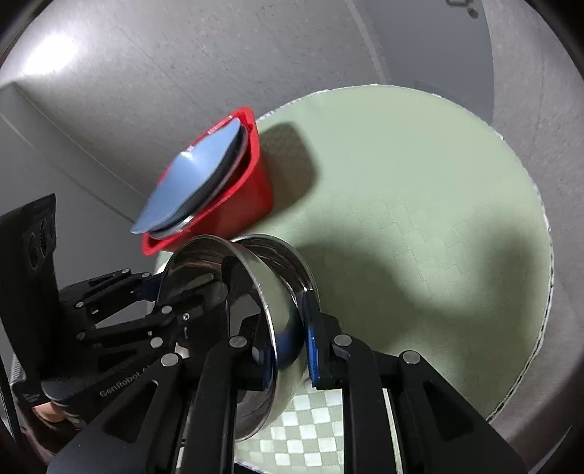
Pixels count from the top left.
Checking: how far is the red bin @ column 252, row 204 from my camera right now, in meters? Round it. 0.25 m
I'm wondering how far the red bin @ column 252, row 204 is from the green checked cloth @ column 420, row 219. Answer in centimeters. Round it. 18 cm
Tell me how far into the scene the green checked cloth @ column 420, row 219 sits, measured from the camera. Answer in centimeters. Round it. 18 cm
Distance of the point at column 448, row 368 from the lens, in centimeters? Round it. 12 cm
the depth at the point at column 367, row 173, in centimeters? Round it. 23 cm
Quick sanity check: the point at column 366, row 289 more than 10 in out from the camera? No
